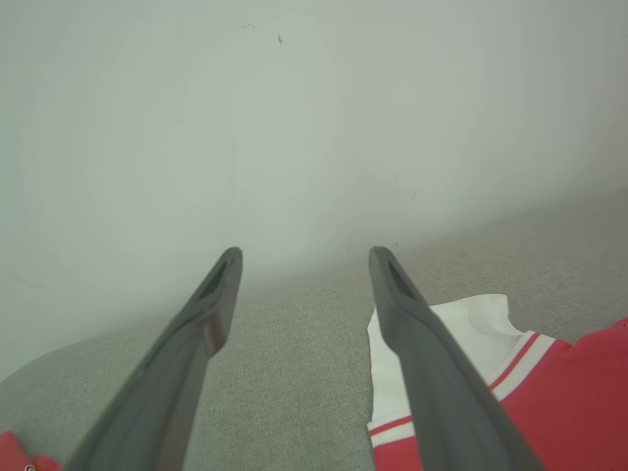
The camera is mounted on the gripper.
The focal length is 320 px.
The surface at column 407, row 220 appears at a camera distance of 0.552 meters.
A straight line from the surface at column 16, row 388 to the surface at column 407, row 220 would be 0.571 meters long.
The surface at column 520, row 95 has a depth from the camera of 0.508 meters.
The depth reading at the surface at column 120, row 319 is 0.478 meters.
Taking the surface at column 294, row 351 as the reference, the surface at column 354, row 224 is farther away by 0.243 meters.
